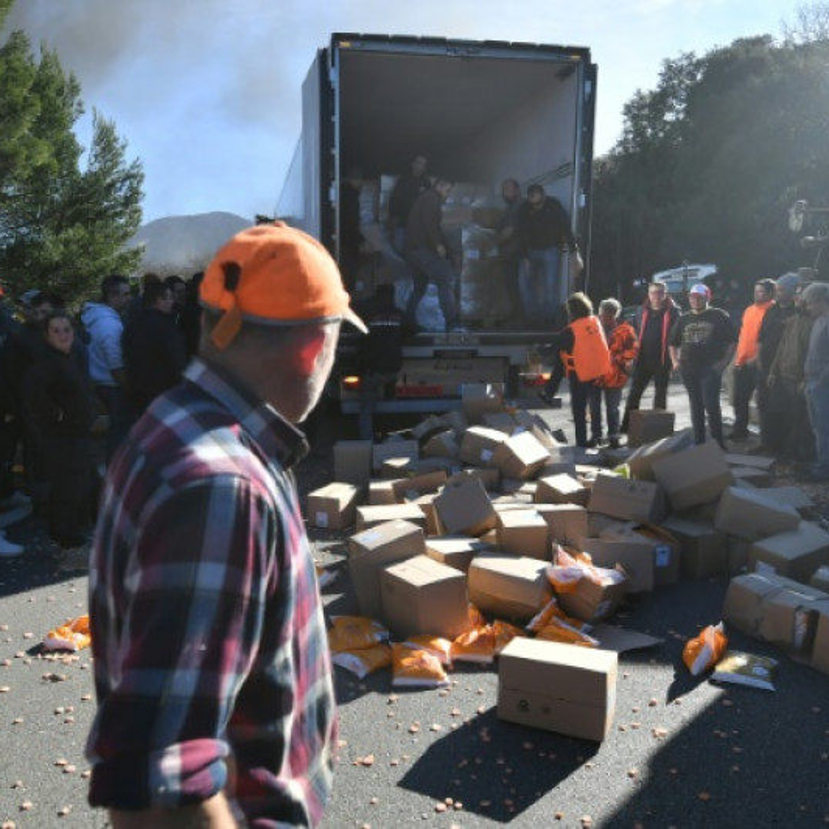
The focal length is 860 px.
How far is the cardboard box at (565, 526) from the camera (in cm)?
554.7
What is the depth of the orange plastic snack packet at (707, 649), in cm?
418.0
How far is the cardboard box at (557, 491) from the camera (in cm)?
614.1
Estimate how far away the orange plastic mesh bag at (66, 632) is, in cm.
441.4
